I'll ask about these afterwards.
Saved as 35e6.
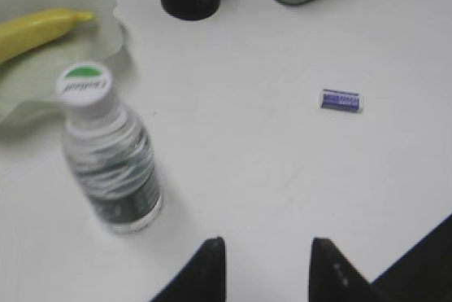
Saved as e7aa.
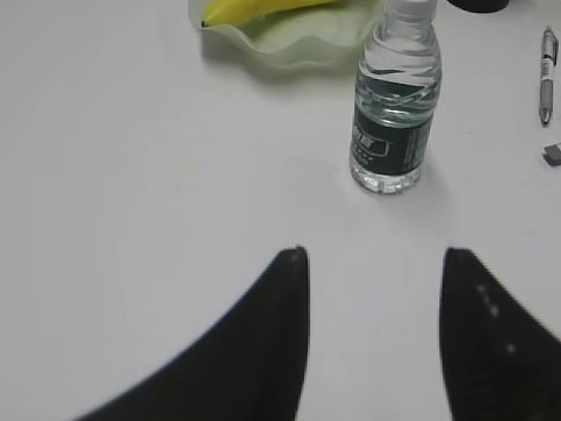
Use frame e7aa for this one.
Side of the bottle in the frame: right.
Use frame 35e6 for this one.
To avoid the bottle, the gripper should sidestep right.
